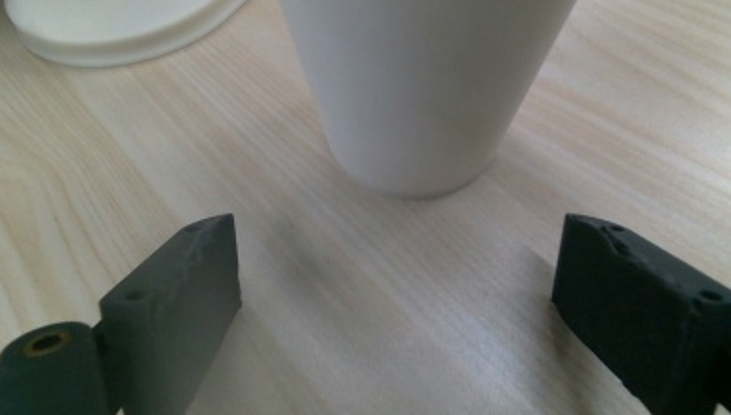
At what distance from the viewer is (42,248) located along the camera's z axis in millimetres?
120

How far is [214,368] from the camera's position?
0.331 ft

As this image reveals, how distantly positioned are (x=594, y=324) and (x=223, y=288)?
0.239 feet

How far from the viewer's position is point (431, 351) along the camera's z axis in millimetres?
101

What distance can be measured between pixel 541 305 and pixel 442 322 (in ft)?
0.085

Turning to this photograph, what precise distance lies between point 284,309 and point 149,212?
0.177 feet

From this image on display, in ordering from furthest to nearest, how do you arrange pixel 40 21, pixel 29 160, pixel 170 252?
pixel 40 21 > pixel 29 160 > pixel 170 252

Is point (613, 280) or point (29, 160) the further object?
point (29, 160)

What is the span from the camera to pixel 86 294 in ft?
0.368

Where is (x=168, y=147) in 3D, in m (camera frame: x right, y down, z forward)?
(-0.066, -0.020, 0.137)

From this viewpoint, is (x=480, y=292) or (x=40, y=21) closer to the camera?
(x=480, y=292)

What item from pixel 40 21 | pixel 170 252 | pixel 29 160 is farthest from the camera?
pixel 40 21

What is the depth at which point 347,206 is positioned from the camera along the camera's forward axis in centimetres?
12.3

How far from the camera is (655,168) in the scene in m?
0.126

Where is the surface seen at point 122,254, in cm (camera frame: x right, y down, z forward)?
(-7.0, 1.3, 11.8)

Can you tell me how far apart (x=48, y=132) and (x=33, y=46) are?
0.157 ft

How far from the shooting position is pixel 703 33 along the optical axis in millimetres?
155

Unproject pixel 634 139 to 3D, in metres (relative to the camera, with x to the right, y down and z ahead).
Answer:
(0.085, -0.021, 0.131)

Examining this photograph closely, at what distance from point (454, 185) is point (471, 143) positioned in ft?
0.060

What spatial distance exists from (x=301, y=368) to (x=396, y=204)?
5.2 cm

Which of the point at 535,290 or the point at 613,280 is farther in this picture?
the point at 535,290

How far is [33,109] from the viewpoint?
0.150 m

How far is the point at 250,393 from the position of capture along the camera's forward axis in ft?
0.321
